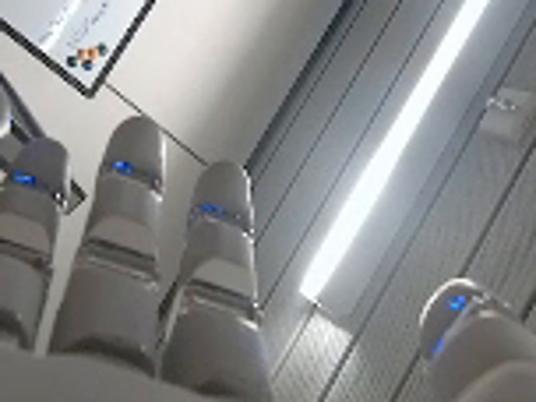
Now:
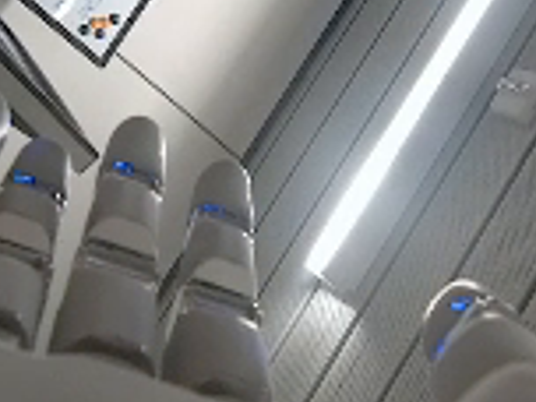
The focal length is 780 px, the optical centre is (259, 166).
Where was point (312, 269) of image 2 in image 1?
[307, 293]
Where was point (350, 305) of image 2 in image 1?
[346, 329]
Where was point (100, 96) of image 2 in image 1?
[87, 127]
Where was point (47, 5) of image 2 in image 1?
[34, 37]
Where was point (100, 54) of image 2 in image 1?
[88, 85]
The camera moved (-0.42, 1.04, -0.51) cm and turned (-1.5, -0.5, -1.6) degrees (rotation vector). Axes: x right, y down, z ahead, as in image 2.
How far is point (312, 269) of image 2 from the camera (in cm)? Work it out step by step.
In image 1: (307, 293)
Lens distortion: small, but non-square pixels can throw off triangulation
Estimated depth ≈ 210.3 cm
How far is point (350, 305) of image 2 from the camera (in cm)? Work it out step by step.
In image 1: (346, 329)
Lens distortion: small, but non-square pixels can throw off triangulation
Estimated depth ≈ 195.8 cm
